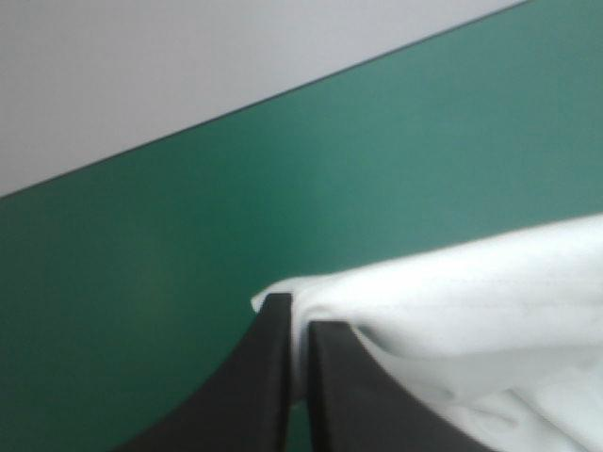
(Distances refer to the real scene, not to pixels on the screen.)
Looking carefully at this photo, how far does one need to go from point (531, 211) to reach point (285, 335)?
19.9 cm

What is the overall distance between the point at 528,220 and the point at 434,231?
47mm

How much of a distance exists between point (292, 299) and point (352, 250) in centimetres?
15.9

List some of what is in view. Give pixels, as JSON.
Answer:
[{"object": "teal-green cover", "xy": [282, 187]}, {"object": "white T-shirt", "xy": [471, 302]}]

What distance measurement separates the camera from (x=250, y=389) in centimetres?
7.4

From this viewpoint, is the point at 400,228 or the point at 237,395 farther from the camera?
the point at 400,228

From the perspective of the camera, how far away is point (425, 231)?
10.14 inches

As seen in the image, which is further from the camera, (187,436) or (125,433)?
(125,433)

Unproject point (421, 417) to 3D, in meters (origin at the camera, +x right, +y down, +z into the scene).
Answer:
(0.017, 0.030, 0.066)

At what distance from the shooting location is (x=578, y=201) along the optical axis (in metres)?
0.243

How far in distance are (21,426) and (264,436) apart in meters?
0.282

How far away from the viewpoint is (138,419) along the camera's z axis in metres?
0.256

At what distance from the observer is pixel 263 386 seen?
0.075 m

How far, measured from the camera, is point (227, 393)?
0.073m

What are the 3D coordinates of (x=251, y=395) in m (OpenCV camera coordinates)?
(-0.007, 0.030, 0.072)

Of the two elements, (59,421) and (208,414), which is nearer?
(208,414)

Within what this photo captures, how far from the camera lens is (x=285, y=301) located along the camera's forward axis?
4.27 inches

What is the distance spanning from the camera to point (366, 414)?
0.220 ft
